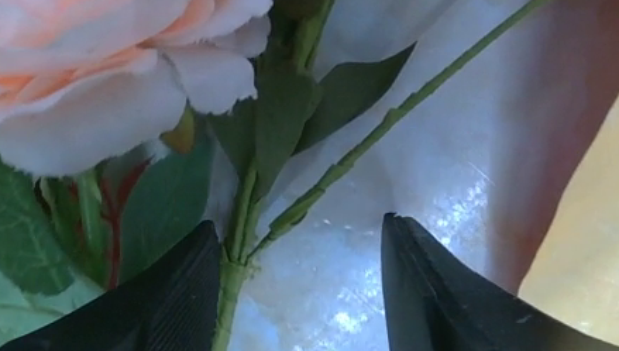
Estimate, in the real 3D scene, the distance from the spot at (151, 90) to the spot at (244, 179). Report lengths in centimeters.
Estimated: 6.0cm.

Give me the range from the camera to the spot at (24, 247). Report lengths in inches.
I'd say 4.4in.

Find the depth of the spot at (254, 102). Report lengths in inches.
I'd say 5.3in.

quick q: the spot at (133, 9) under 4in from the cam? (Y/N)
Y

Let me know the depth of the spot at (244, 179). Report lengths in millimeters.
Approximately 145mm.

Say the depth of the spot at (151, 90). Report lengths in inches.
The depth is 3.5in.

